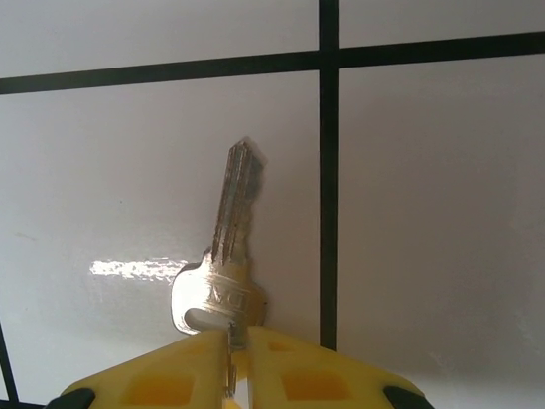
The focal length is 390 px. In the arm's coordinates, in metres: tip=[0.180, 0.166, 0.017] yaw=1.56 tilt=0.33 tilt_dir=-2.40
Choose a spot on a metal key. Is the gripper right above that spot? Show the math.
Metal key: at (230, 248)
Spot straight below the gripper: (243, 329)
Offset right in the picture ≈ -0.003 m
Offset up in the picture ≈ 0.021 m
Picture right, in the arm's axes = (cos(yaw), sin(yaw)) = (cos(1.56), sin(1.56)) = (0.011, 1.000)
Picture up, in the arm's axes = (-sin(yaw), cos(yaw)) = (-1.000, 0.011)
Move = offset right × picture right + offset up × picture up = -0.003 × (0.011, 1.000) + 0.021 × (-1.000, 0.011) = (-0.021, -0.003) m
Target = tip + move = (0.180, 0.166) + (-0.021, -0.003) = (0.159, 0.163) m
Distance to move = √((-0.021)² + (-0.003)²) = 0.021 m
Lined up (within 0.02 m)? 0.021 ≥ 0.02, so no
